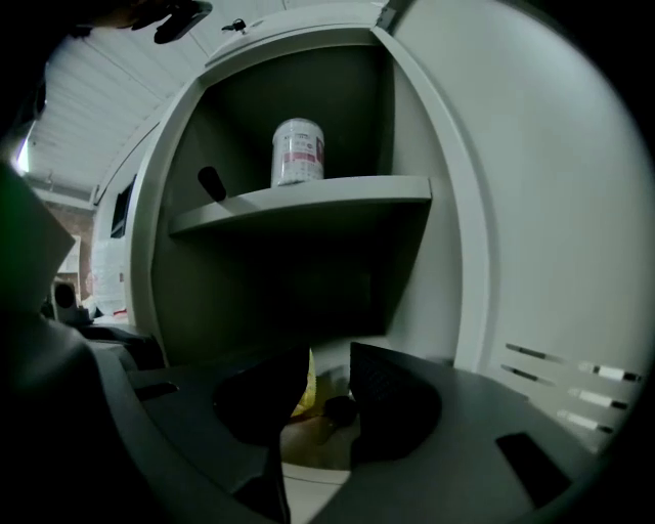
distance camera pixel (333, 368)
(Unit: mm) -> Approximately 193 mm.
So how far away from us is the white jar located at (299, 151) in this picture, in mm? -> Approximately 117 mm.
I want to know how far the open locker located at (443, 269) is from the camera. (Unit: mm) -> Approximately 102 mm.
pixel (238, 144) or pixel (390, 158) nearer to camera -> Pixel (390, 158).
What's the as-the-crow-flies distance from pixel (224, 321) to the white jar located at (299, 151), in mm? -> Approximately 279 mm.
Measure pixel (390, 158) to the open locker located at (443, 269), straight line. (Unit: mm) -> Approximately 194 mm.
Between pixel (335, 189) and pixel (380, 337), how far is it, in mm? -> Approximately 282 mm.
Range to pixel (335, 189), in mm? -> Approximately 115 mm.
